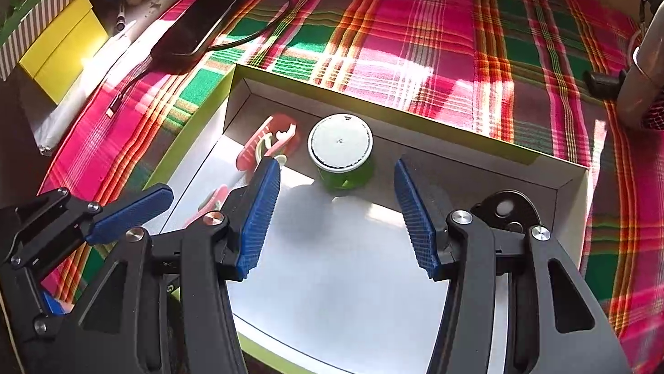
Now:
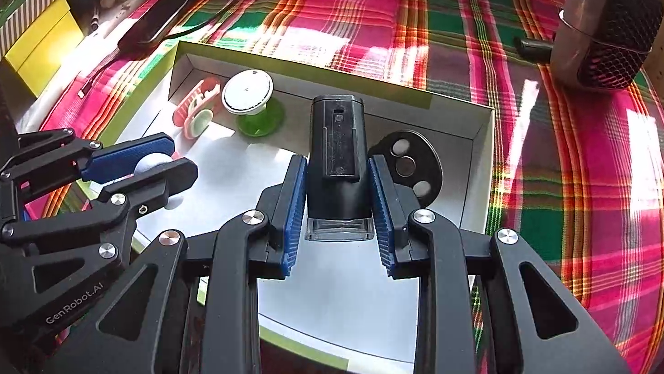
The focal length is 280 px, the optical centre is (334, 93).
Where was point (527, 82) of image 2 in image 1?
[597, 123]
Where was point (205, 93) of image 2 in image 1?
[277, 134]
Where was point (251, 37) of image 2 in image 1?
[319, 58]
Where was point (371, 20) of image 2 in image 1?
[451, 45]
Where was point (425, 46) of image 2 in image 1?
[510, 81]
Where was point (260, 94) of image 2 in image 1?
[359, 149]
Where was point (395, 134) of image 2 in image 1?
[499, 193]
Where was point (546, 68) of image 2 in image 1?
[611, 106]
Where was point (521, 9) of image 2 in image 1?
[585, 36]
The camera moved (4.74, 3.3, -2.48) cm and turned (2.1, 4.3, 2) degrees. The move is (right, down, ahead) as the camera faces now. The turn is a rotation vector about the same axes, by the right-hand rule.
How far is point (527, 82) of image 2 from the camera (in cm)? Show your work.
In image 1: (597, 123)
Lens distortion: too large to triangulate
Depth by eye ≈ 19.7 cm
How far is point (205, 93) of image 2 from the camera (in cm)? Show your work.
In image 1: (277, 134)
Lens distortion: too large to triangulate
Depth by eye ≈ 18.9 cm
